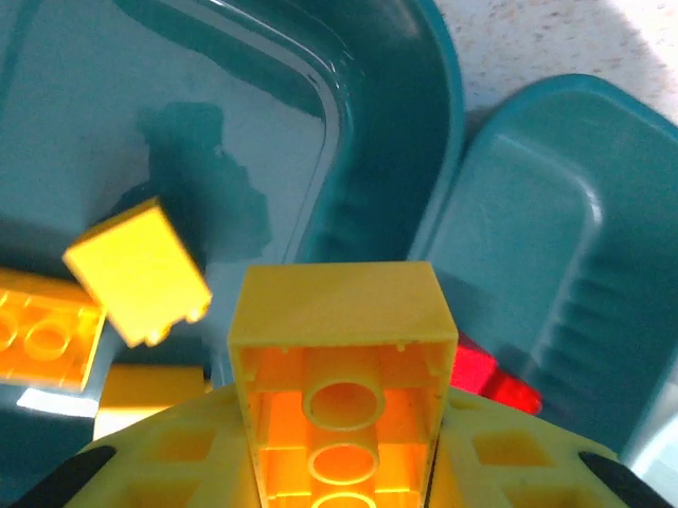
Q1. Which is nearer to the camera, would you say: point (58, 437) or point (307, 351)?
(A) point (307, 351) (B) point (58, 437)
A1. (A)

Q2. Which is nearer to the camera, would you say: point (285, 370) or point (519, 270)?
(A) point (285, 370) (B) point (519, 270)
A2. (A)

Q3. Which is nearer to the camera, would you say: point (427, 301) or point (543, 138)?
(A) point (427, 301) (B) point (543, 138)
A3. (A)

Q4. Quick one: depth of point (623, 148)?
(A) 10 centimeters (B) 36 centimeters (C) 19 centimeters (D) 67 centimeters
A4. (C)

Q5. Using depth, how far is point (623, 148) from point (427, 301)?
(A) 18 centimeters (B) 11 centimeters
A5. (A)

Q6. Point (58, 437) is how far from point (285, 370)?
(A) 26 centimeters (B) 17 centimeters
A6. (B)

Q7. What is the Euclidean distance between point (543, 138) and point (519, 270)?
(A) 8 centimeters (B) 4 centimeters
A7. (A)

